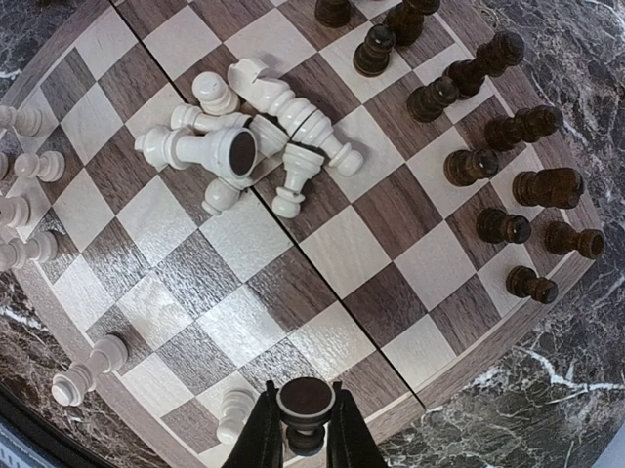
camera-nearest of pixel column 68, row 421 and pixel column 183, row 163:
pixel column 183, row 163
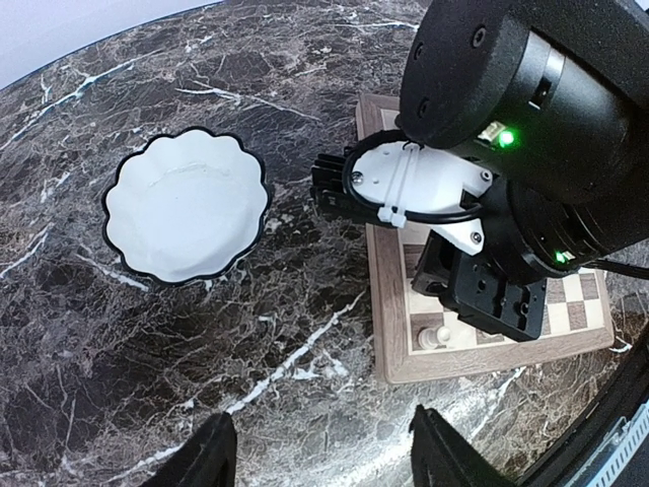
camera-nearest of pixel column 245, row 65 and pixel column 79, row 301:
pixel column 79, row 301
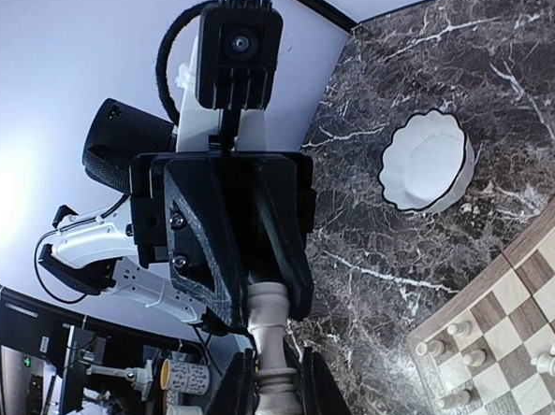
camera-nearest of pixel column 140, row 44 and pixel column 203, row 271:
pixel column 203, row 271
